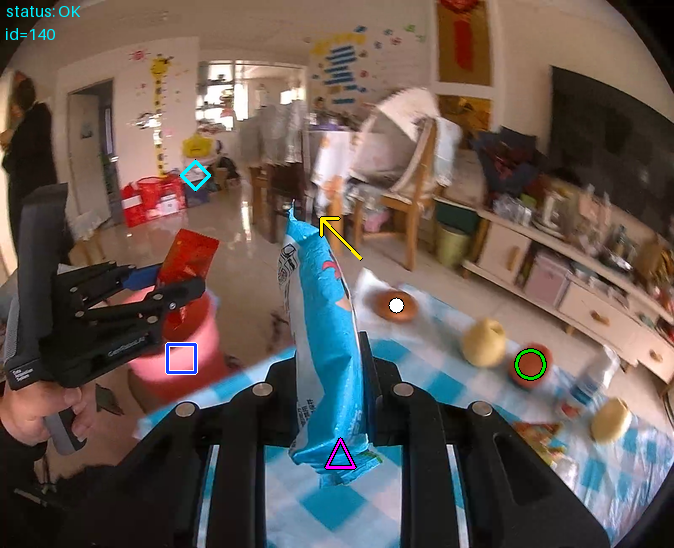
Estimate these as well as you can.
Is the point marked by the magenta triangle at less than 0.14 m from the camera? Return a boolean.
True
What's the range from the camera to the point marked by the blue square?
0.328 m.
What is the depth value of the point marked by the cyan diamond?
2.643 m.
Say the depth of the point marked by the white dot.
0.452 m.
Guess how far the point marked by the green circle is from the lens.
0.295 m.
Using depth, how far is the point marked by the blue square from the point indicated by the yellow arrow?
1.290 m.
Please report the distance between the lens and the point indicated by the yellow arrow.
1.522 m.
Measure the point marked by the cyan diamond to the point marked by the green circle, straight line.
3.351 m.
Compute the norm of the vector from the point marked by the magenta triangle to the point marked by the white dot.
0.405 m.
